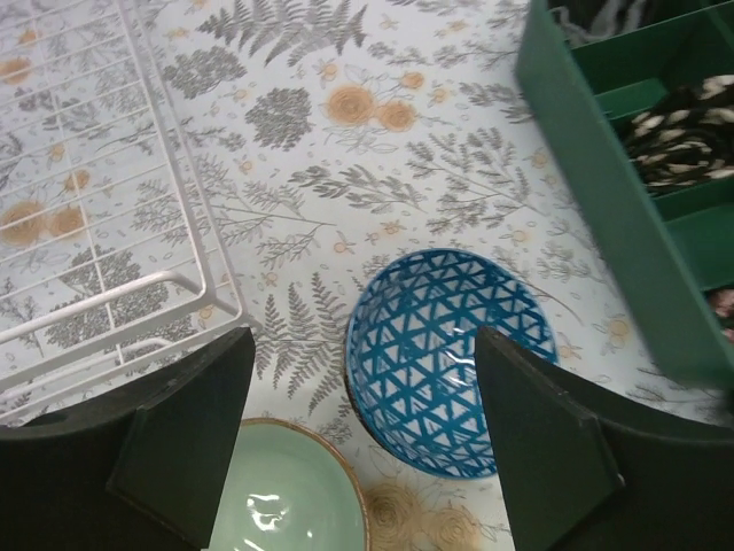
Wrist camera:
Distance of the point at (489, 56) from camera < 28 inches? Write 1 for yes and 0 for no.
=> 1
Determine whether the point at (359, 478) or the point at (634, 76) is closer to the camera. Answer in a sentence.
=> In the depth comparison of the point at (359, 478) and the point at (634, 76), the closer one is the point at (359, 478).
Depth to the point at (635, 528), please. Answer in a sentence.
=> In camera coordinates, the point at (635, 528) has a depth of 2.5 inches.
Please determine whether the point at (367, 161) is closer to the camera than the point at (617, 396). Write 1 for yes and 0 for no.
=> 0
In this picture, how far from the camera is the point at (302, 289)? Answer in a sentence.
=> The z-distance from the camera to the point at (302, 289) is 13.2 inches.
In the actual world, the point at (359, 478) is how far from the point at (635, 528)? Answer in a sentence.
=> Measured in 3D, the distance from the point at (359, 478) to the point at (635, 528) is 10.0 inches.
How far apart, point to point, are the point at (634, 76) and the point at (617, 396)? Answer in a sentence.
=> Measured in 3D, the distance from the point at (634, 76) to the point at (617, 396) is 14.1 inches.
